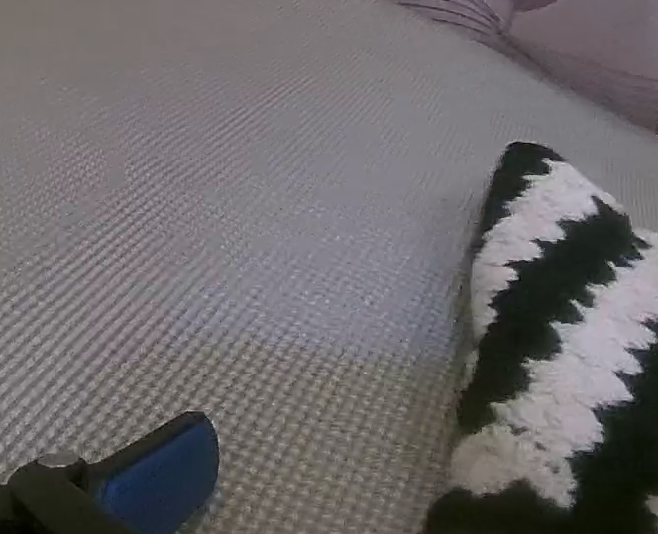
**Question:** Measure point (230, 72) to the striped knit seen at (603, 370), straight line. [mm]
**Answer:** They're about 207 mm apart.

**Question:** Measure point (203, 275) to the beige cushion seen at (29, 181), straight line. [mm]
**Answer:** They're about 65 mm apart.

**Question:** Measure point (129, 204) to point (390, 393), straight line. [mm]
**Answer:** They're about 97 mm apart.

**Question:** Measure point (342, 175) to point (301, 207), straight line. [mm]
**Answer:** They're about 30 mm apart.

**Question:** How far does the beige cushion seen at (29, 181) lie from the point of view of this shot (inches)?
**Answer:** I'd say 8.4 in.

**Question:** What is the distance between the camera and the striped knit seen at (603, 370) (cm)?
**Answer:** Close to 16.7 cm.

